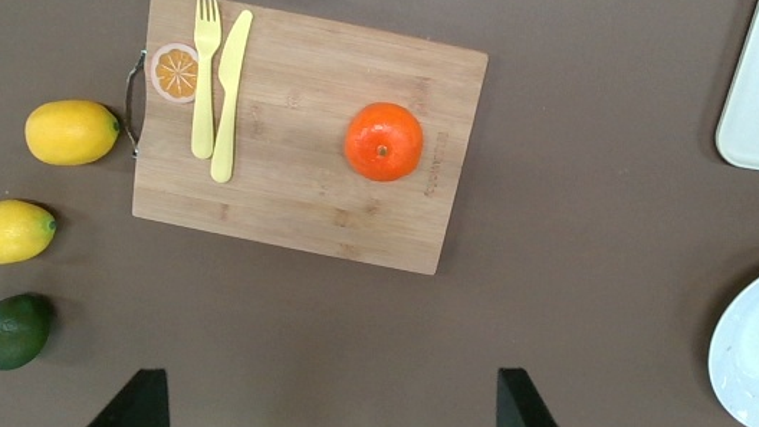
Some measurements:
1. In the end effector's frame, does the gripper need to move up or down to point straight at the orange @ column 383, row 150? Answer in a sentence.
In the gripper frame, pointing straight at the orange @ column 383, row 150 requires the gripper to move up.
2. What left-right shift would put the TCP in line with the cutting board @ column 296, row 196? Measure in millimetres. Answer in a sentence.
Centering the tool tip on the cutting board @ column 296, row 196 calls for a sideways translation of 66 millimetres to the left.
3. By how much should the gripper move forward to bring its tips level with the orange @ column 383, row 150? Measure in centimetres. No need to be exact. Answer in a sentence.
In the pointing direction, the distance still to close between the jaws and the orange @ column 383, row 150 is 34 centimetres.
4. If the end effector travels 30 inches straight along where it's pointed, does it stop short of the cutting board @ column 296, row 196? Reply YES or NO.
NO
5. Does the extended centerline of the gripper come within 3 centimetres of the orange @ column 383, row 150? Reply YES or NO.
NO
